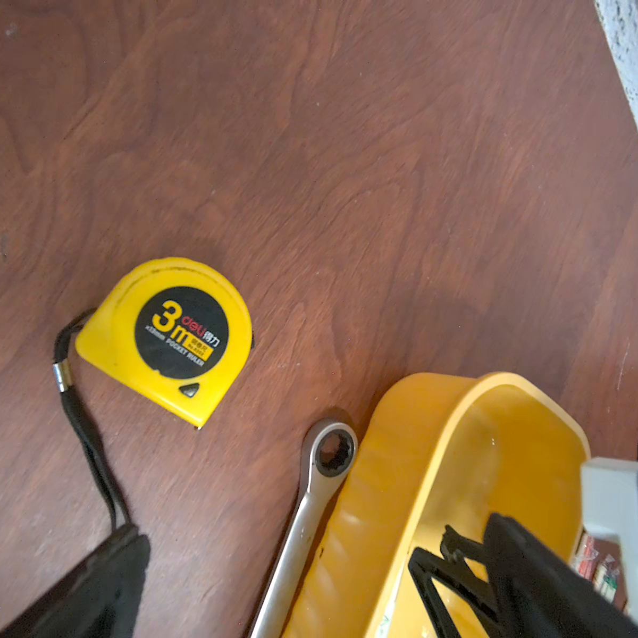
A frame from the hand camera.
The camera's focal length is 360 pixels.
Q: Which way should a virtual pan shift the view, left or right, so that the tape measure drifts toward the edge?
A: right
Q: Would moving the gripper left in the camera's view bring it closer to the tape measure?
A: yes
